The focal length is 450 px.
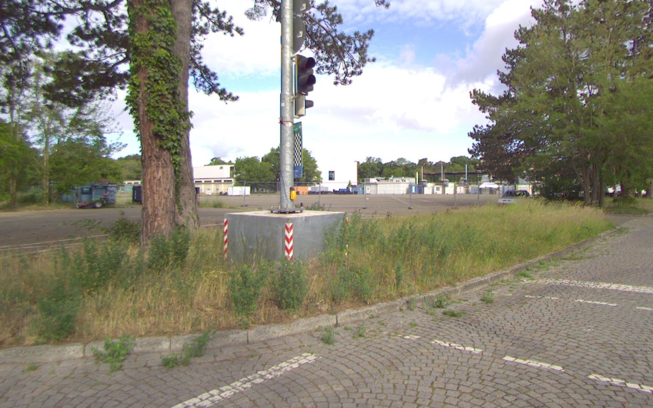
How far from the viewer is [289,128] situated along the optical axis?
7165 millimetres

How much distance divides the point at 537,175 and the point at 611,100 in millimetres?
8295

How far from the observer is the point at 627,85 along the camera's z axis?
27969 mm

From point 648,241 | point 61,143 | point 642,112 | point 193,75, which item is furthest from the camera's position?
point 642,112

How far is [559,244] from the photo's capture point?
1195 cm

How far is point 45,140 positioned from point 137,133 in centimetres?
2235

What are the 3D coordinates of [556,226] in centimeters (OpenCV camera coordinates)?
(643, 61, 1265)

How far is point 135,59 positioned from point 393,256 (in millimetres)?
5851

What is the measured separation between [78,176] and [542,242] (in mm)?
27297

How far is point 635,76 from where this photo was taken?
2663cm

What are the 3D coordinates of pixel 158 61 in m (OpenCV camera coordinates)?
(-3.15, -2.57, 8.44)

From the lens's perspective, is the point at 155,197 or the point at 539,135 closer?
the point at 155,197

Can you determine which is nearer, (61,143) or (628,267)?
(628,267)

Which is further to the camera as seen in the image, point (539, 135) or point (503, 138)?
point (503, 138)

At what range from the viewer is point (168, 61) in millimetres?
8663

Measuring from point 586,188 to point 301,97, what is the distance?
31248 mm

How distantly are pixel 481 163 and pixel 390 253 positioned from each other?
35473mm

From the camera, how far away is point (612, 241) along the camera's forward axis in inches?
509

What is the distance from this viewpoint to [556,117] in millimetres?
33119

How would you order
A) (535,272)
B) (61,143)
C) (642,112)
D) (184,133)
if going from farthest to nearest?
(642,112)
(61,143)
(184,133)
(535,272)

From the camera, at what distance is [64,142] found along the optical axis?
2739cm

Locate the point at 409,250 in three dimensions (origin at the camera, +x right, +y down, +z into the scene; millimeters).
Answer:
(1372, 735, 7475)

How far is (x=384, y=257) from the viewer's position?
723 centimetres
